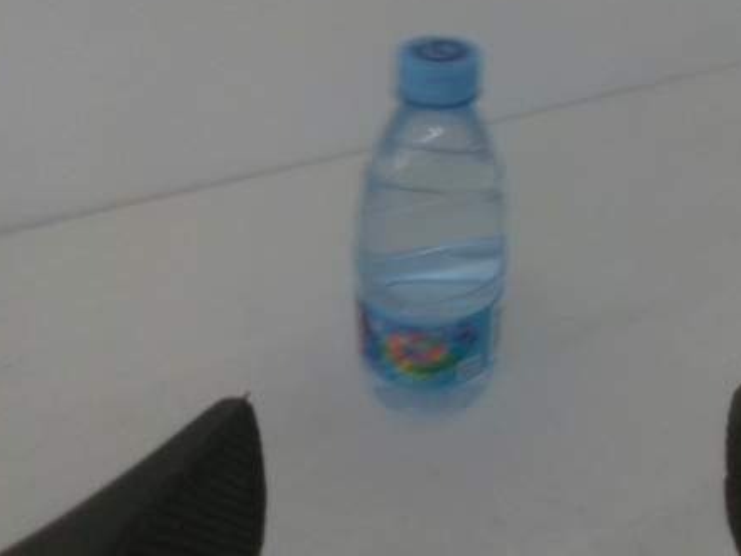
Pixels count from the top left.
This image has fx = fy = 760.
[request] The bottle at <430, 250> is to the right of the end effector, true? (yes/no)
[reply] No.
